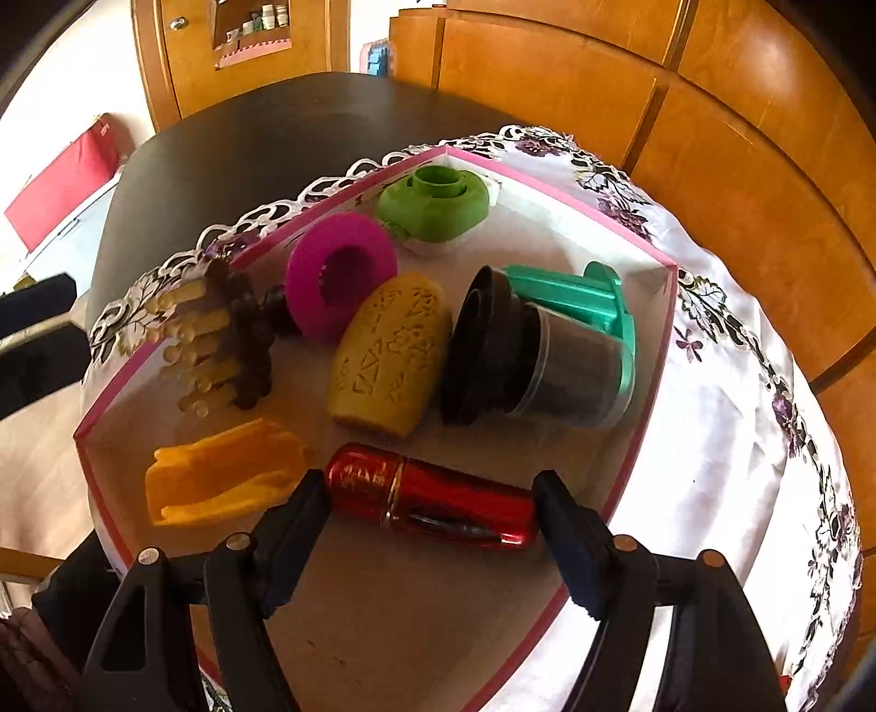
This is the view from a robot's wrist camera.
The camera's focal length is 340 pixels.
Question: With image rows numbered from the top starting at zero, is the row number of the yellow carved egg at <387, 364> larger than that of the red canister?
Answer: No.

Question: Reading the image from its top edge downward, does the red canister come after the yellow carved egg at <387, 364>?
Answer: Yes.

